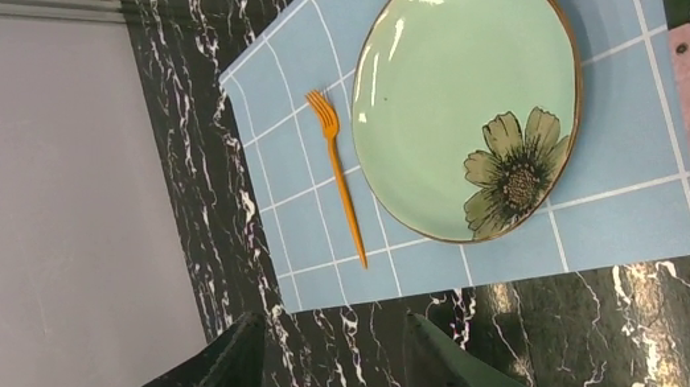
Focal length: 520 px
> Of the right or left border of the picture, which does the pale green flower-printed plate at (467, 115) sit nearer to?
right
> To find the pale green flower-printed plate at (467, 115) in a copy of this photo flipped top-to-bottom, should you look on the left or right?
right
